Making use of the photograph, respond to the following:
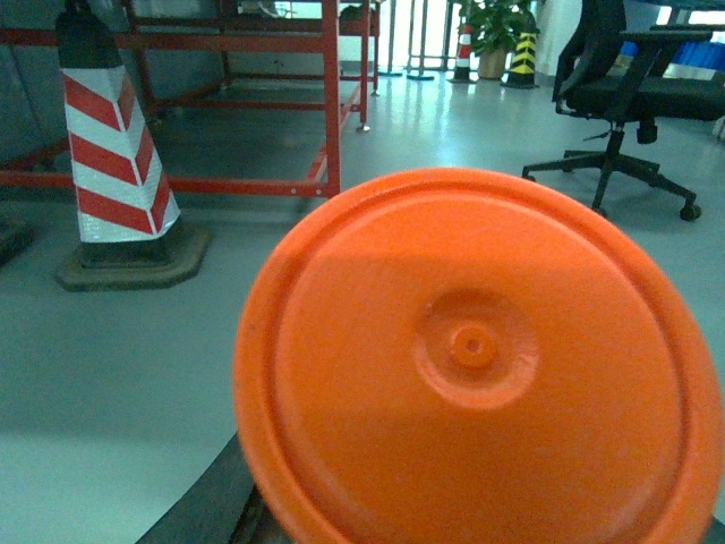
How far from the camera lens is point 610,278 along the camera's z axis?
0.214ft

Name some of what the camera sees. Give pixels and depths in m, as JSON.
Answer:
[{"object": "orange disc", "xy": [476, 363], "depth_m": 0.067}]

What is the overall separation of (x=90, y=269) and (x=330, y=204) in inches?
53.53

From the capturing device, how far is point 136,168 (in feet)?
3.720

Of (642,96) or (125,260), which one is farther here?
(642,96)

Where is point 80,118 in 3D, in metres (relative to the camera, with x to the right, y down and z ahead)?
(-0.683, -0.389, 1.072)

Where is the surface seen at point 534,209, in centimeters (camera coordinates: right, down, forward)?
(2.4, -1.1, 6.6)

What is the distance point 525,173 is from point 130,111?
1518 millimetres

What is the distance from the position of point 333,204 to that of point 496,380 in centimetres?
3.6

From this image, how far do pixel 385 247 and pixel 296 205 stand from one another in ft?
5.490

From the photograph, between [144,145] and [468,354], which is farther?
[144,145]

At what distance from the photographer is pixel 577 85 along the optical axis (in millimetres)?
1614

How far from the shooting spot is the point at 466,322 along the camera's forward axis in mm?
69

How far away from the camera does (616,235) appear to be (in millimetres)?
66

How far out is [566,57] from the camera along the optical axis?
173.3 centimetres

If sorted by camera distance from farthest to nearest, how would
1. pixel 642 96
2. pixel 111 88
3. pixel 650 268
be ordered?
pixel 642 96
pixel 111 88
pixel 650 268

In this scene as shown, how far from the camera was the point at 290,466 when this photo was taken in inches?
2.56

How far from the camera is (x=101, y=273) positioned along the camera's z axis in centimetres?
119.0
